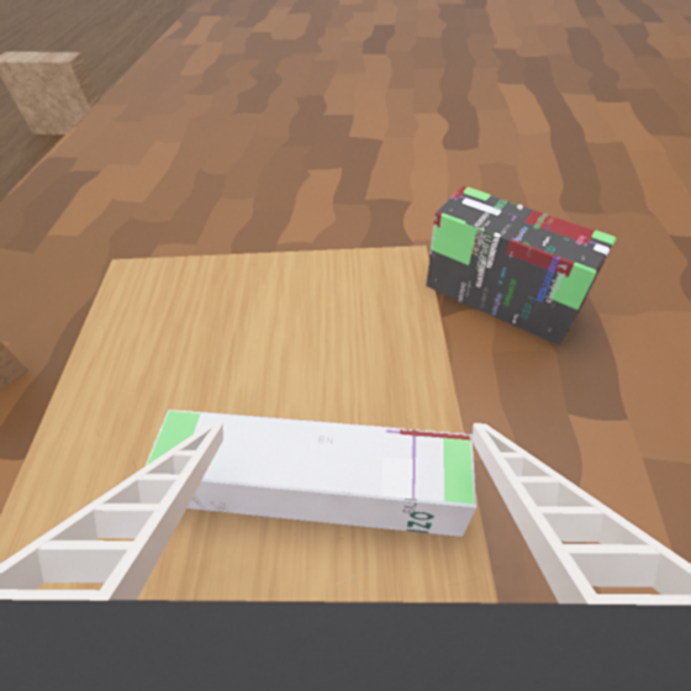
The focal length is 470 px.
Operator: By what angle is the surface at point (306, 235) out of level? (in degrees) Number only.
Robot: 0
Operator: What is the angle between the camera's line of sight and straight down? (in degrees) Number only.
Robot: 39
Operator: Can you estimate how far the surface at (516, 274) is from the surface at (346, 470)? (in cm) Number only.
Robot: 14
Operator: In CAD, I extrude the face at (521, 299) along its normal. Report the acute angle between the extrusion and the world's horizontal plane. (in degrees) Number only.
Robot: 0
